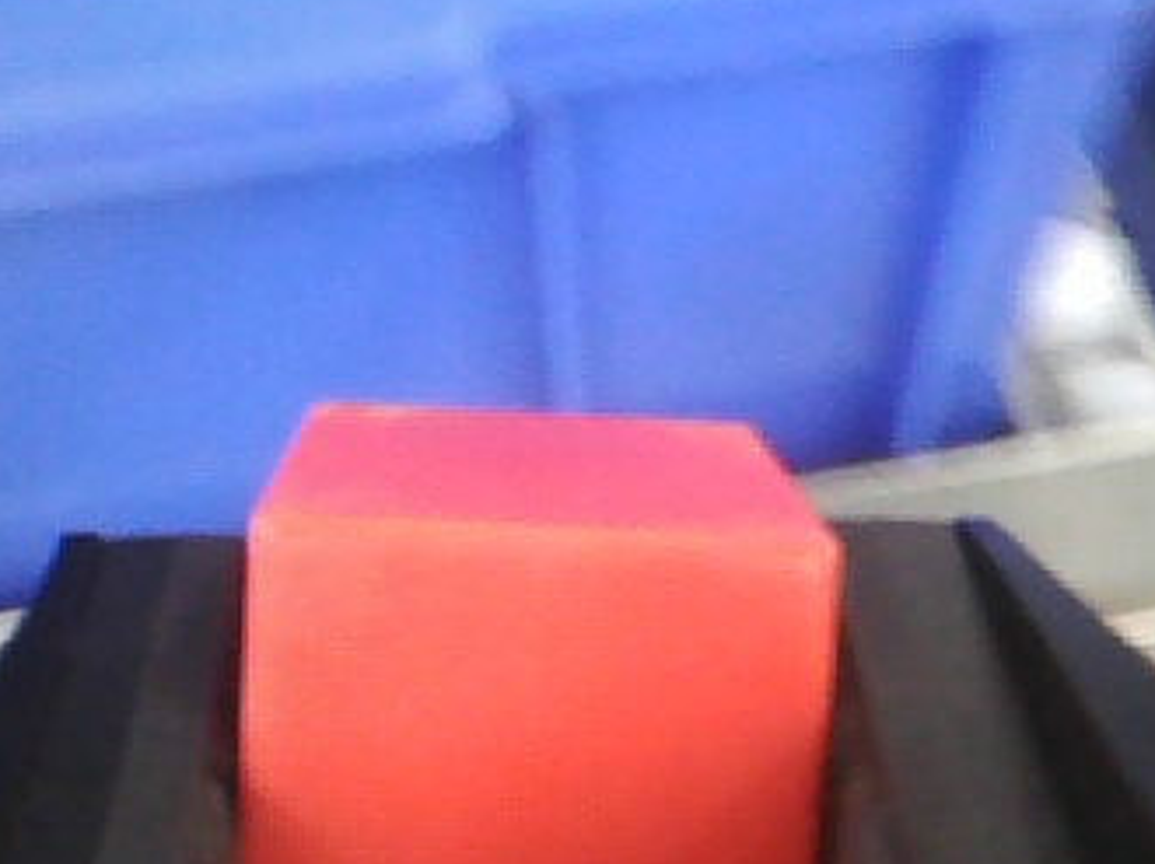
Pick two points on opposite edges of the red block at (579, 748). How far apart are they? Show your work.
Real size ≈ 3.3 cm
Edges: (242, 737), (823, 756)
Size in pixels = √((823 - 242)² + (756 - 737)²) = 581 px
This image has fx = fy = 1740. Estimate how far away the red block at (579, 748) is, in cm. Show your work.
Distance from the camera = focal length × real size / size in pixels = 1740 × 3.3 / 581 = 9.9 cm
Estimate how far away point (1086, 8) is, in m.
0.236
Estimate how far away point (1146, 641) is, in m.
0.409
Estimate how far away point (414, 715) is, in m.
0.098
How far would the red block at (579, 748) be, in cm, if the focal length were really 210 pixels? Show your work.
Distance from the camera = focal length × real size / size in pixels = 210 × 3.3 / 581 = 1.2 cm
